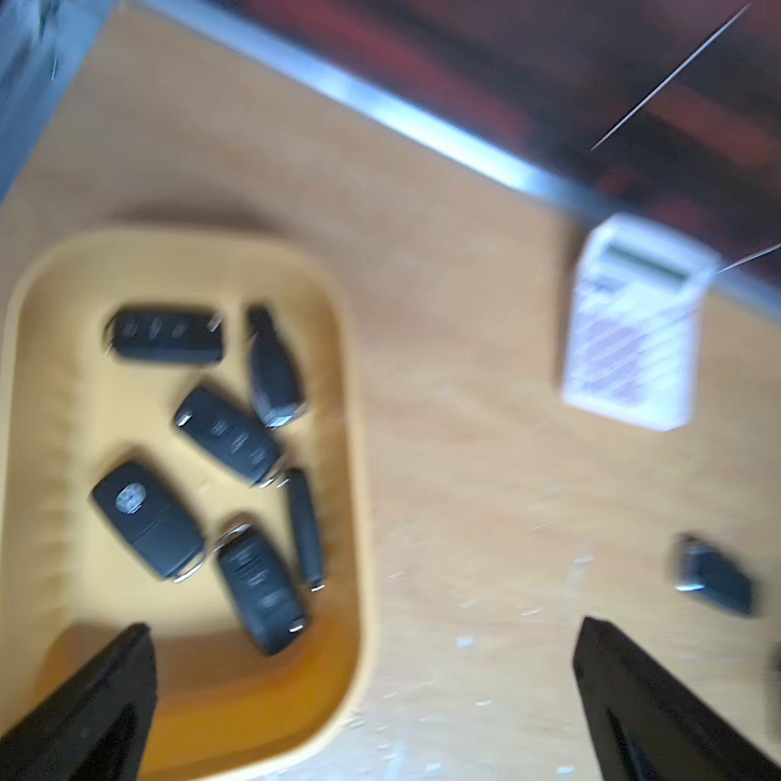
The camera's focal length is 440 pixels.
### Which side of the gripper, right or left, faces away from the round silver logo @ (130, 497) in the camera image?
right

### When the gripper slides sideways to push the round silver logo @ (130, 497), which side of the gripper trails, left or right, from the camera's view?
right

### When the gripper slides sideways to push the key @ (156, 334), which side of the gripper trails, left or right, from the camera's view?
right

